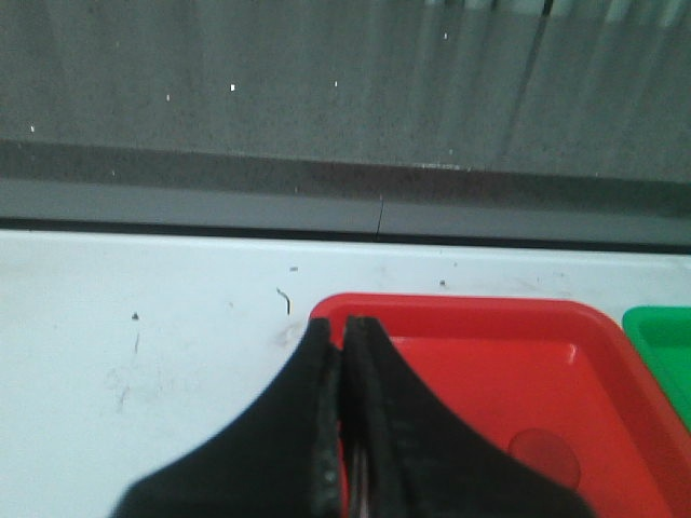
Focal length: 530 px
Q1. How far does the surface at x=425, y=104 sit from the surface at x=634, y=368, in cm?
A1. 36.8 centimetres

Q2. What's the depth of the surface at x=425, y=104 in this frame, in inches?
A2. 25.1 inches

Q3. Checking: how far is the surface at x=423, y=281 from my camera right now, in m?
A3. 0.519 metres

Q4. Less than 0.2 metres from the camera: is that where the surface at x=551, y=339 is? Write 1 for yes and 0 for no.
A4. 0

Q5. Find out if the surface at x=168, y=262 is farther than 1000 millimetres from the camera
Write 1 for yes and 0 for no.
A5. 0

